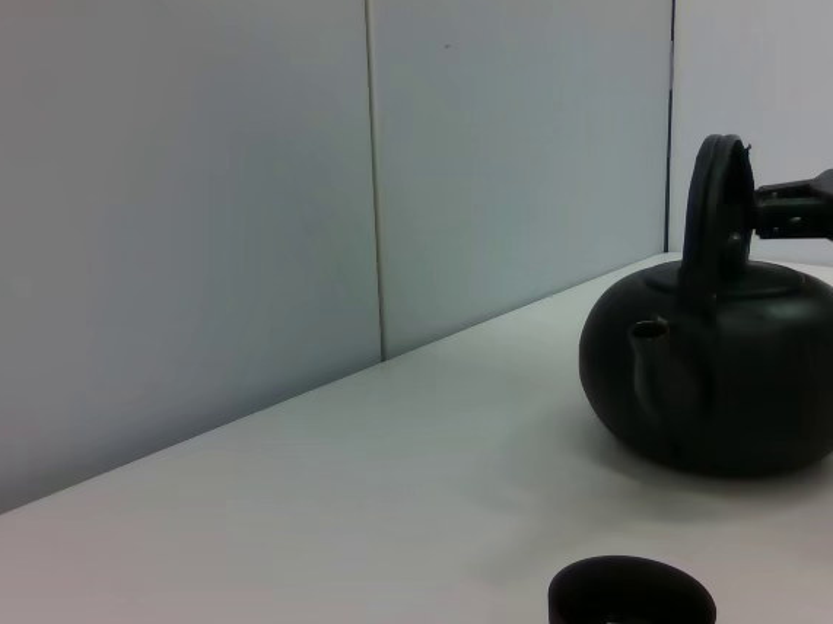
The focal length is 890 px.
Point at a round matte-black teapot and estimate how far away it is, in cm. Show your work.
Position in the image: (708, 347)
Edges: (706, 142), (706, 473)
Span in the image = 473 − 142 = 331 px
True span ≈ 15.3 cm
Distance = focal length × true span / span in the image = 890 × 15.3 / 331 = 41.1 cm
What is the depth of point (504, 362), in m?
0.597
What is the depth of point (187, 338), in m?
0.504
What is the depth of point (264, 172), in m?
0.521
